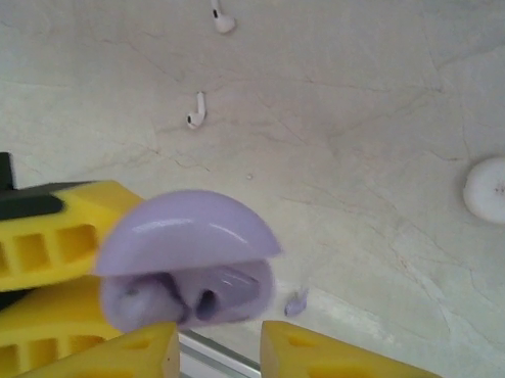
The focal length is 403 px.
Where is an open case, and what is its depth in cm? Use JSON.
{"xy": [183, 263], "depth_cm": 9.3}
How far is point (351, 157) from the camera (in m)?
0.33
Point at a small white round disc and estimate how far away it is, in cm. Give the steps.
Location: (502, 188)
Opposite edges: (503, 157), (503, 224)
Size in pixels = 224 - 157 = 67 px
Real size ≈ 4.8 cm
Distance from the camera = focal length × real size / size in pixels = 403 × 4.8 / 67 = 28.9 cm
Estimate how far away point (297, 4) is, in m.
0.32
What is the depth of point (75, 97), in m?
0.38
